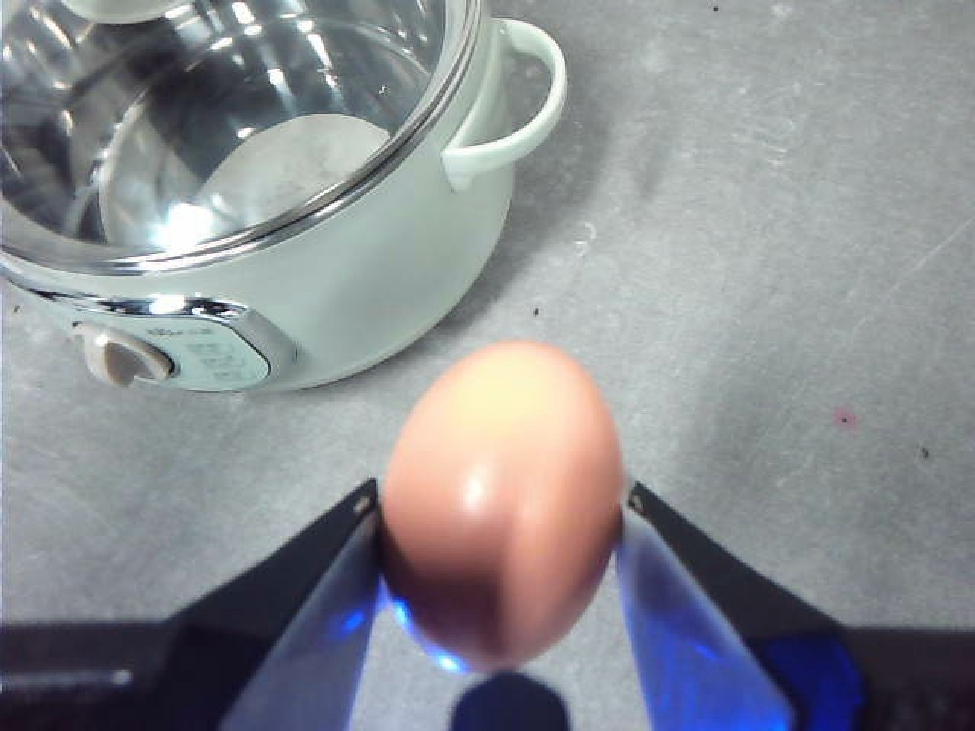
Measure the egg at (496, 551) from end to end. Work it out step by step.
Real size: about 5.5 cm
Edge pixels: (486, 671), (515, 342)
Size in the image = sqrt((515 - 486)^2 + (671 - 342)^2) = 330 px
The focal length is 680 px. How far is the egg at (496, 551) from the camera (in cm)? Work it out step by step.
Depth = focal length * real size / size in the image = 680 * 5.5 / 330 = 11.3 cm
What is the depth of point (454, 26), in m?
0.270
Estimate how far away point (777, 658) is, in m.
0.070
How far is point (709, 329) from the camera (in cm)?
35.6
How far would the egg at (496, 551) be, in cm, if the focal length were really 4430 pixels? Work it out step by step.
Depth = focal length * real size / size in the image = 4430 * 5.5 / 330 = 73.8 cm
